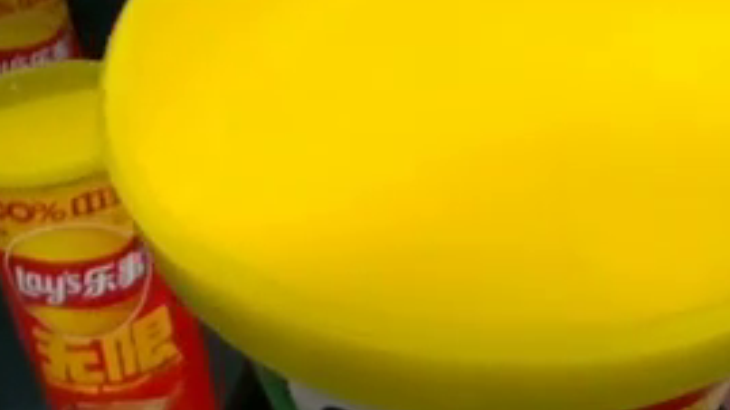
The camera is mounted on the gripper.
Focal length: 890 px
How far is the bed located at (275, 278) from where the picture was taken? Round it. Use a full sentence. This image doesn't seem to have a bed in it.
If I drew a straight line from the yellow-lidded can located at (506, 128) to the point at (270, 338), how long would it be? Round it. Use a full sentence. In the real scene, the yellow-lidded can located at (506, 128) and the point at (270, 338) are separated by 0.02 metres, point to point.
distance camera the point at (451, 31)
Round it. Use a full sentence. The depth of the point at (451, 31) is 0.07 metres.
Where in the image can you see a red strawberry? I don't see a red strawberry.
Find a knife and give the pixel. This image doesn't seem to have a knife in it.
